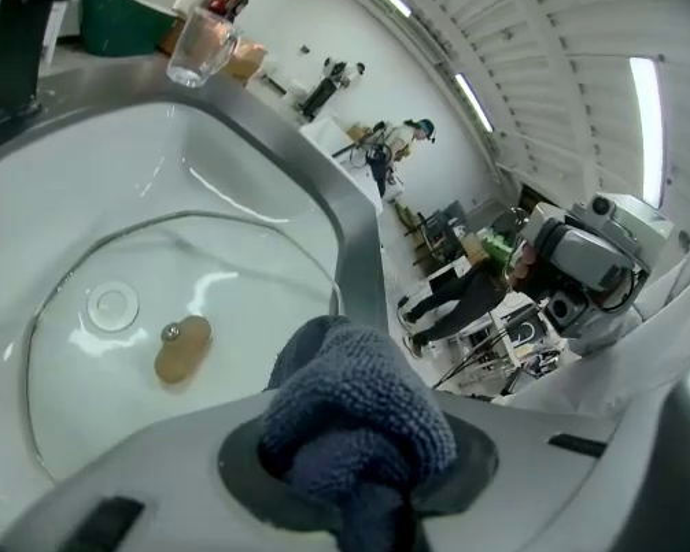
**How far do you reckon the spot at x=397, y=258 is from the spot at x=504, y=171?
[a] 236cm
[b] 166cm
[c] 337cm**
c

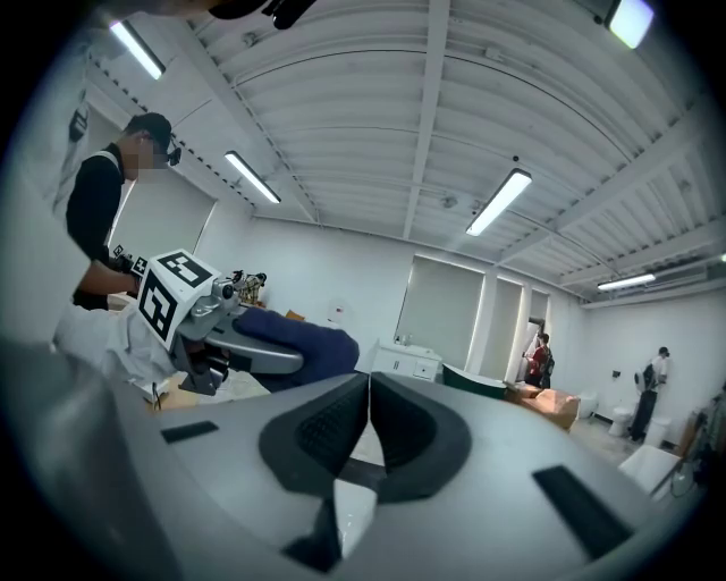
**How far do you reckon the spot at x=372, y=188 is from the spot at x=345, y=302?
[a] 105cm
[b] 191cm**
b

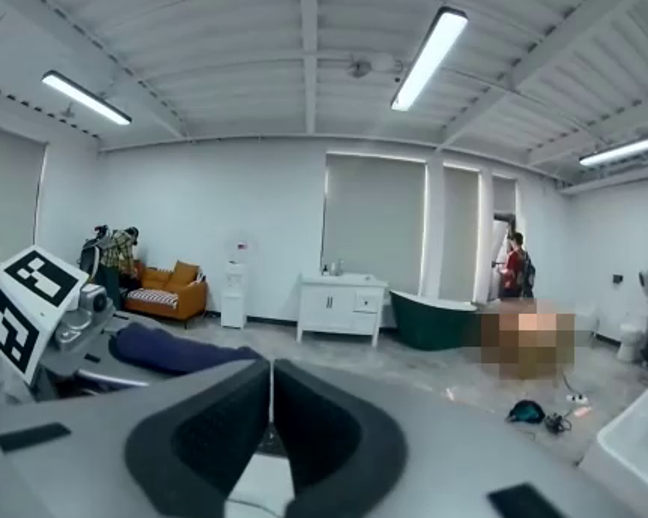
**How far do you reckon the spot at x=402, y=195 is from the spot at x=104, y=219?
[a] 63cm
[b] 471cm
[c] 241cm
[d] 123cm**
b

